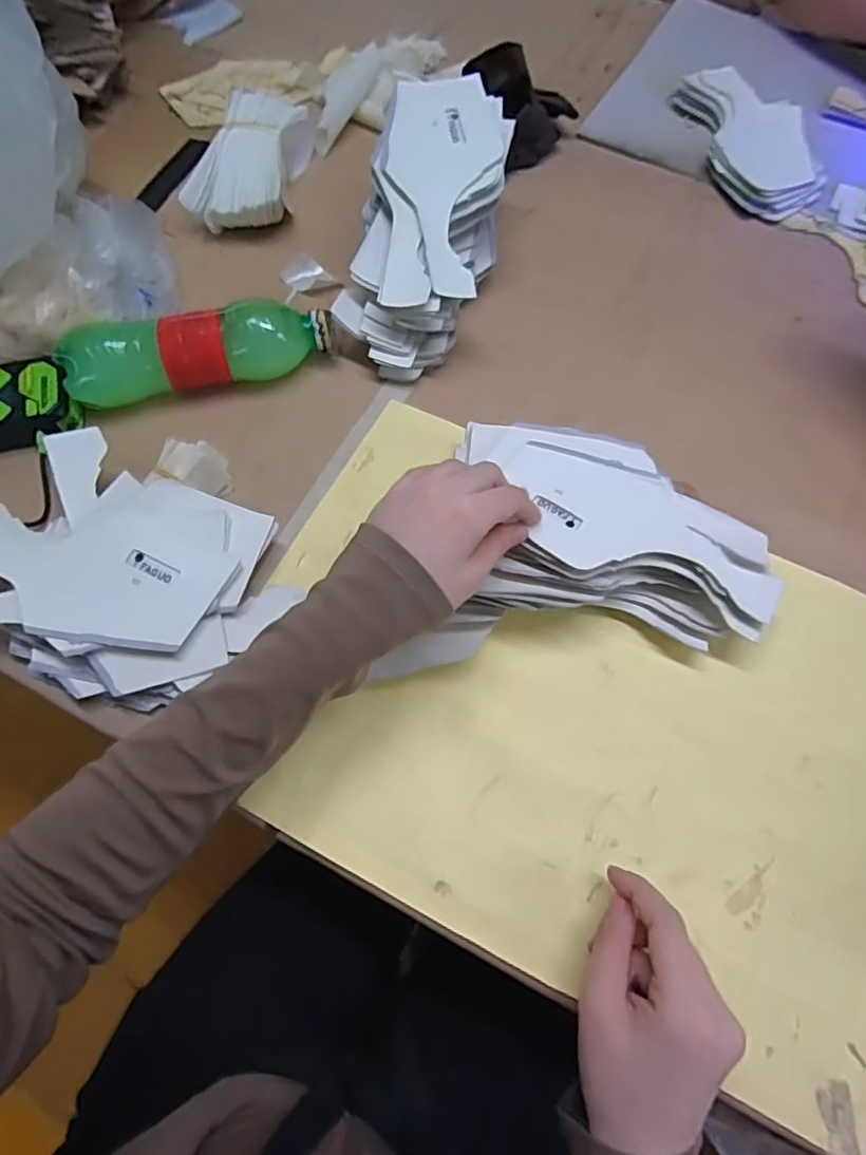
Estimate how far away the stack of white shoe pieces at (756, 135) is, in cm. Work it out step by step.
Endpoints: (706, 69), (790, 217)
True size ≈ 16.8 cm
Size in the image = √((790 − 706)² + (217 − 69)²) = 170 px
Focal length ≈ 610 px
Depth = focal length × true size / size in the image = 610 × 16.8 / 170 = 60.3 cm
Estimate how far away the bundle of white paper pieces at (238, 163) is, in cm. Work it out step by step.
Endpoints: (288, 100), (215, 235)
True size ≈ 14.2 cm
Size in the image = √((288 − 215)² + (235 − 100)²) = 153 px
Depth = focal length × true size / size in the image = 610 × 14.2 / 153 = 56.6 cm
